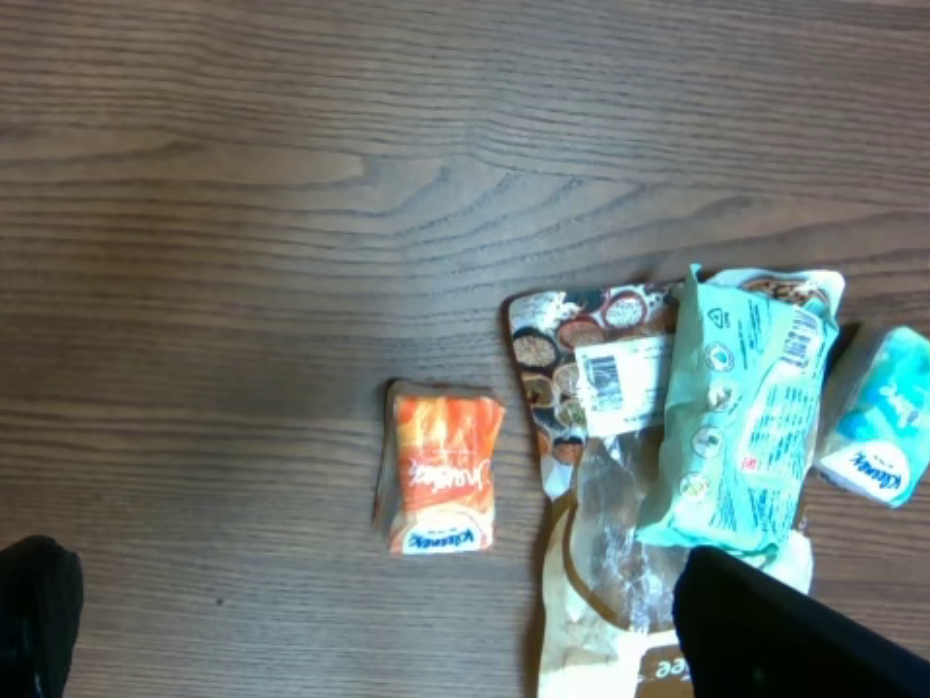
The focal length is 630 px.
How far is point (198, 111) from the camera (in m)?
0.278
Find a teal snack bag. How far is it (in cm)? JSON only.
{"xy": [754, 328], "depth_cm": 26.2}
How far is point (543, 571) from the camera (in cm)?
30.6
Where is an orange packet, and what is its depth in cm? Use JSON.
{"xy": [444, 417], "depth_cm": 27.4}
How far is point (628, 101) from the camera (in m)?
0.289
